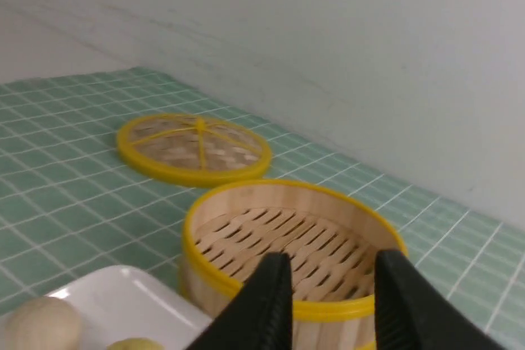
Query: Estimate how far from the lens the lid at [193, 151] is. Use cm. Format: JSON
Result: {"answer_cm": 71.6}
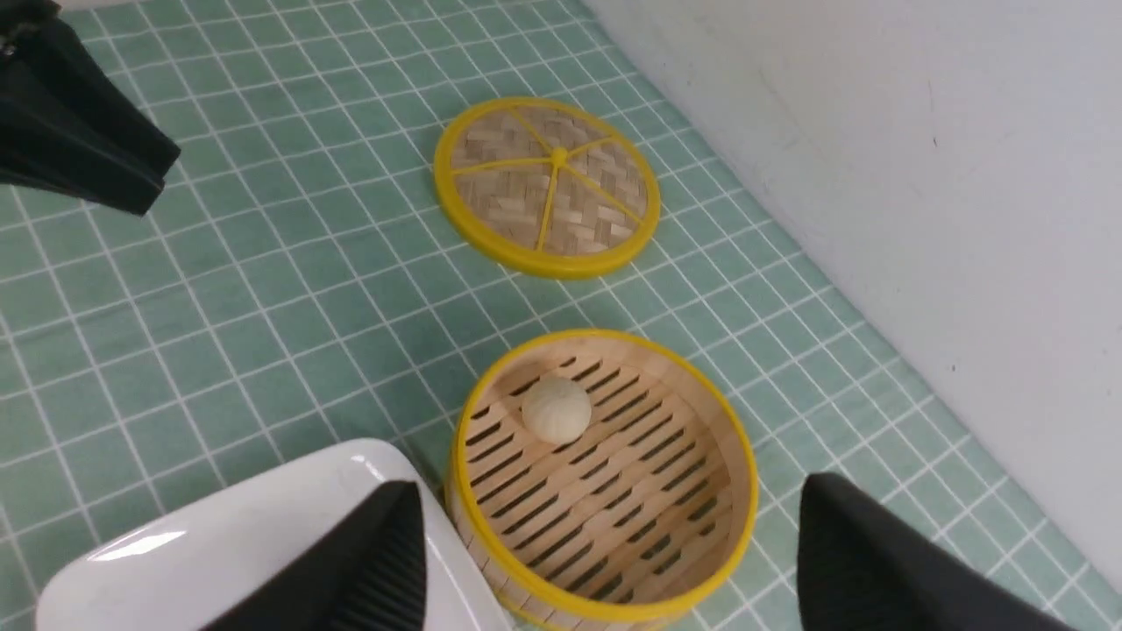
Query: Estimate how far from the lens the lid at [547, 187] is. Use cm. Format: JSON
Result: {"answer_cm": 74.2}
